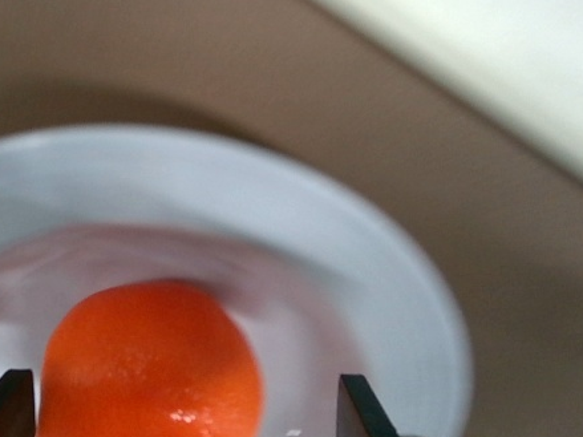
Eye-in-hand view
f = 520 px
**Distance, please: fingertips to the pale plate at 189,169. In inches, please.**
3.0

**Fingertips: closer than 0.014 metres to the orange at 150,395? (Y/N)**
N

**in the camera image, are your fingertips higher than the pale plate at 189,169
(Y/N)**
N

